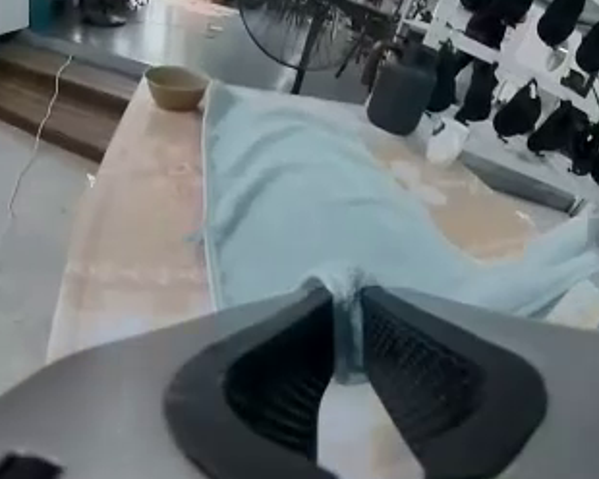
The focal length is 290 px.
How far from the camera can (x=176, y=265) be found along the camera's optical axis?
27.6 cm

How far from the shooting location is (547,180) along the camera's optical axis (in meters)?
1.07

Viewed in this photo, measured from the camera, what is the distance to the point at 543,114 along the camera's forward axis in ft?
2.85

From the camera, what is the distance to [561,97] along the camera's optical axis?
80.4cm

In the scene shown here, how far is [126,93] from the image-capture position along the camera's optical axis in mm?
1483

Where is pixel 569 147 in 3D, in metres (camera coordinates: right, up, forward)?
(1.170, 0.315, 0.913)

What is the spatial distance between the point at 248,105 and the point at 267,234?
346 millimetres

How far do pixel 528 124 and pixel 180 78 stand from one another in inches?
46.81

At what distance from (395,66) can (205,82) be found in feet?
1.33

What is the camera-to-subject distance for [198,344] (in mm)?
82

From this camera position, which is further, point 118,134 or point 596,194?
point 596,194

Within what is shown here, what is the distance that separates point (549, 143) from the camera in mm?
914

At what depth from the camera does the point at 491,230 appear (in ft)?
1.46

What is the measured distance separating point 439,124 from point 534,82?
74.2 centimetres

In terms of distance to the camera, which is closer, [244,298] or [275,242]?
[244,298]

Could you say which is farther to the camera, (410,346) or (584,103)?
(584,103)

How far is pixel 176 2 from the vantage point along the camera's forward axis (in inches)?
129.48

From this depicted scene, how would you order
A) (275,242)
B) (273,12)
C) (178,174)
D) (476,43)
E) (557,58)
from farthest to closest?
(557,58)
(273,12)
(476,43)
(178,174)
(275,242)

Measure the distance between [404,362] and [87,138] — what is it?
1738 mm

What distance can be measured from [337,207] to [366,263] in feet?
0.29

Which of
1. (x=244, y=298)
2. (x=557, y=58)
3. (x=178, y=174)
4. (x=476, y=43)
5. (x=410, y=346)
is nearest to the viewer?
(x=410, y=346)

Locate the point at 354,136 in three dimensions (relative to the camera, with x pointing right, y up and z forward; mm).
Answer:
(113, 211, 568)

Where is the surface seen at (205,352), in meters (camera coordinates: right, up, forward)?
(-0.024, -0.030, 0.078)
